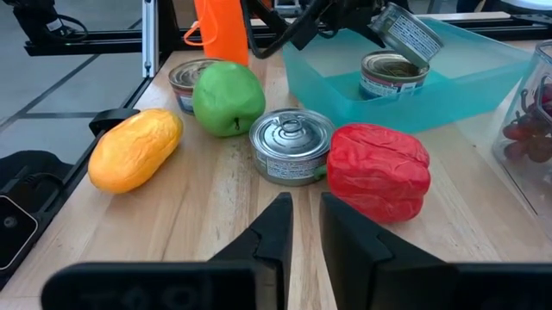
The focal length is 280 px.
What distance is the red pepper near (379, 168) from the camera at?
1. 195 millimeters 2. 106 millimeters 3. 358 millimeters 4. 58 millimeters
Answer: 1
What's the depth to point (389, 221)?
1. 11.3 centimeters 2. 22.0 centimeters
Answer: 2
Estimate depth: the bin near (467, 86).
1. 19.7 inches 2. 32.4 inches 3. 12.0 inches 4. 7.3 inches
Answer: 3
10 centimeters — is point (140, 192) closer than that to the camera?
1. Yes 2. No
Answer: 2
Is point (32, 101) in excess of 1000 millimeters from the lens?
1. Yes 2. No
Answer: 1
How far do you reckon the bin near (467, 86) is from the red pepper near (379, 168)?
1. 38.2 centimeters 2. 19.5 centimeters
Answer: 2
